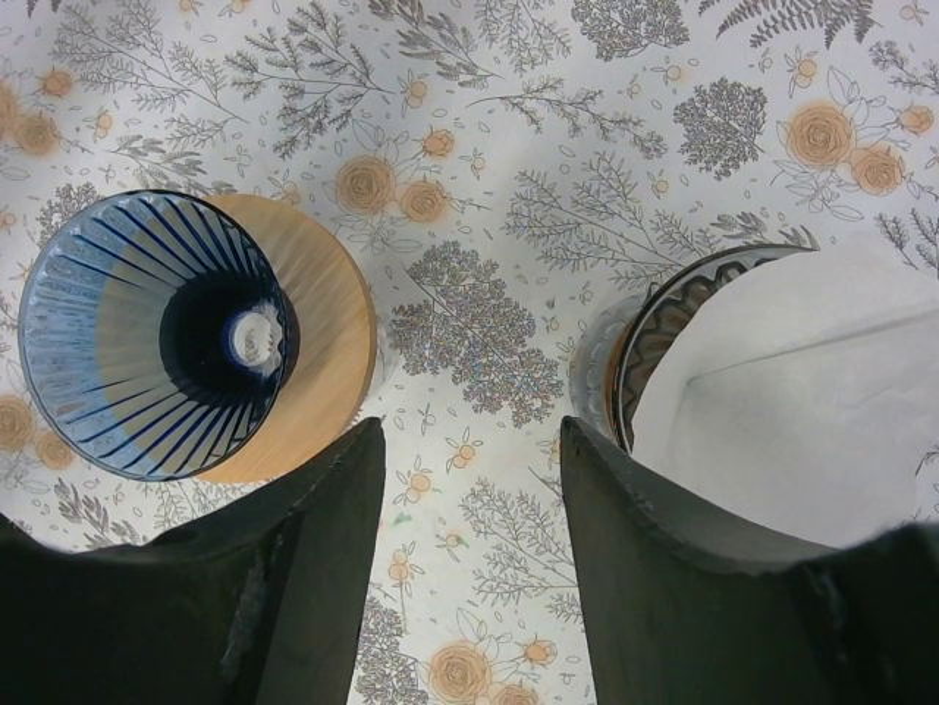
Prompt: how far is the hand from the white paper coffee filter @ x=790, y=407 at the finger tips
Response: From the fingertips, the distance to the white paper coffee filter @ x=790, y=407 comes to 11.0 centimetres.

